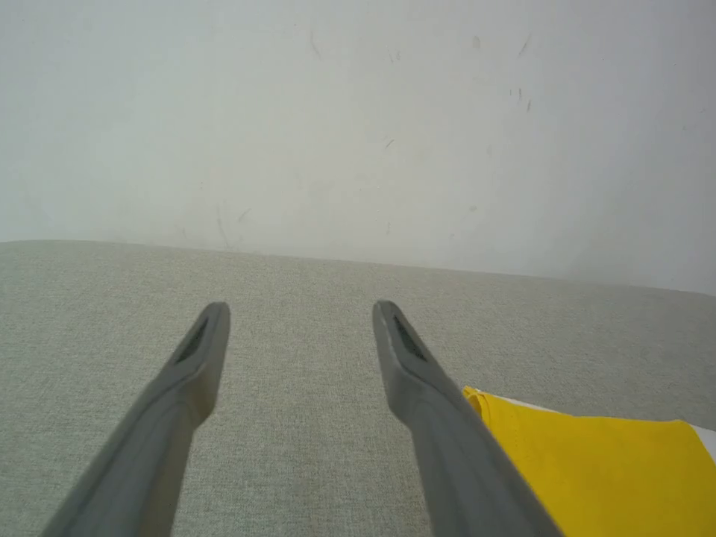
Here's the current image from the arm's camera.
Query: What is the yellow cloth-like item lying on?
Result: the grey, fabric-like surface
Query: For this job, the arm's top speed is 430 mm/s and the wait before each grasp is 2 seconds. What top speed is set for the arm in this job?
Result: The arm's top speed is set to 430 mm/s.
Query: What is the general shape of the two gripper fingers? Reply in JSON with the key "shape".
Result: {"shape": "long and tapered"}
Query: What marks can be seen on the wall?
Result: The wall has a few small dark scuffs and scratches on it.
Query: what is distance between pixel (70, 316) and the spot at (608, 470)
Report lengths in centimetres. Just the number.
Result: 39.2
